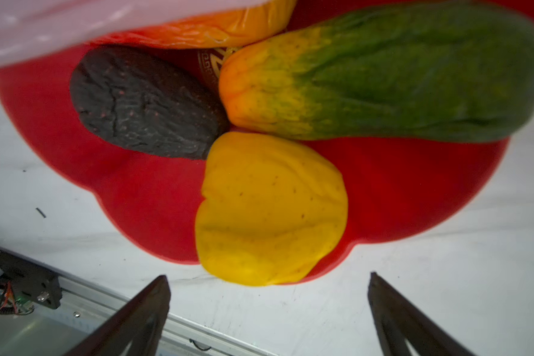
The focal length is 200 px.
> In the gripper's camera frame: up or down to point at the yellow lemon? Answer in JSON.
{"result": "up"}
